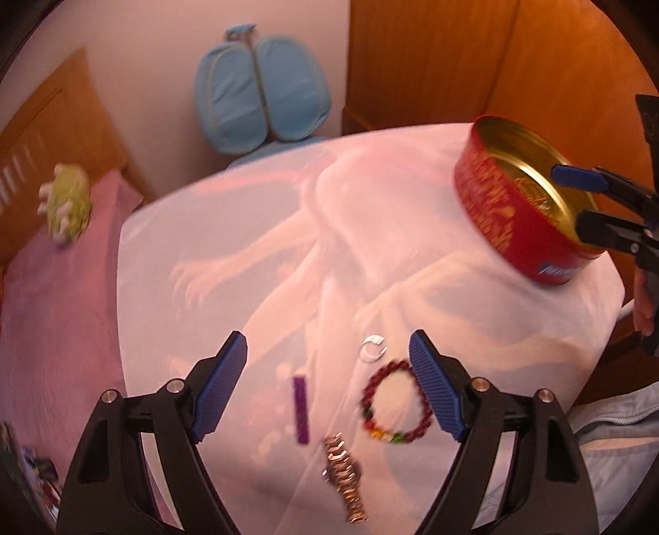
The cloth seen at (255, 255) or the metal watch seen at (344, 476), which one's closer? the metal watch
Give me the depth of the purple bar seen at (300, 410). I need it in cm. approximately 18.5 cm
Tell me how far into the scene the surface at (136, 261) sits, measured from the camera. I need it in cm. approximately 25.4 cm
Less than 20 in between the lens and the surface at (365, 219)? yep
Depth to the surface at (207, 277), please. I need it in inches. approximately 9.6 in
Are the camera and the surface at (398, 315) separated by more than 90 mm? yep
